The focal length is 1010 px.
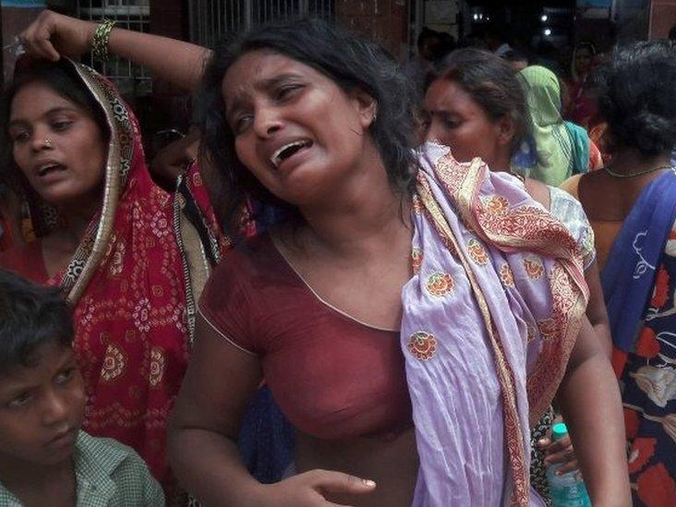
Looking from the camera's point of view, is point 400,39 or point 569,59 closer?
point 400,39

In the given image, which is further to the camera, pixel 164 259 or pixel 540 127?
pixel 540 127

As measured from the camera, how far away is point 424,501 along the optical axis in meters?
1.59

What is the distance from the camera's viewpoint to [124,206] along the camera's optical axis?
2165mm

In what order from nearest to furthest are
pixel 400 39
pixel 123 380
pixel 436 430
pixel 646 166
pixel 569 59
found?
pixel 436 430, pixel 123 380, pixel 646 166, pixel 400 39, pixel 569 59

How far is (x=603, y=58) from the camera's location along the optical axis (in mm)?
3028

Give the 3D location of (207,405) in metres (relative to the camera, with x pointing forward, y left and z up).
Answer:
(1.69, 0.22, -0.26)

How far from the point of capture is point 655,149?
275 cm

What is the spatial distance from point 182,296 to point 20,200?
0.83 metres

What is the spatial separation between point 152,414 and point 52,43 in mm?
811

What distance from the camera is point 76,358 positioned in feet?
6.69

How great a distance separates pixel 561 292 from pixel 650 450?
140 centimetres

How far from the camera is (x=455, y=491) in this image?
1553mm

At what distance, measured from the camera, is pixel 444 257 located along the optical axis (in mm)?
1629

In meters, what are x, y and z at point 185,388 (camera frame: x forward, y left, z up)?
(1.73, 0.26, -0.23)

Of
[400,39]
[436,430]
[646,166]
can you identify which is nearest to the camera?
[436,430]

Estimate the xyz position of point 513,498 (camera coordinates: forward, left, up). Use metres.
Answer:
(1.65, -0.28, -0.40)

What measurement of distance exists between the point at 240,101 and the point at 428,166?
0.36m

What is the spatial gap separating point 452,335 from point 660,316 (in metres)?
1.37

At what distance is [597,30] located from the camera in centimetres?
908

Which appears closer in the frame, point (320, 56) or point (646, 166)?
point (320, 56)

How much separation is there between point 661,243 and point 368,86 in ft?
4.25

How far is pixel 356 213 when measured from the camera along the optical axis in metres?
1.67
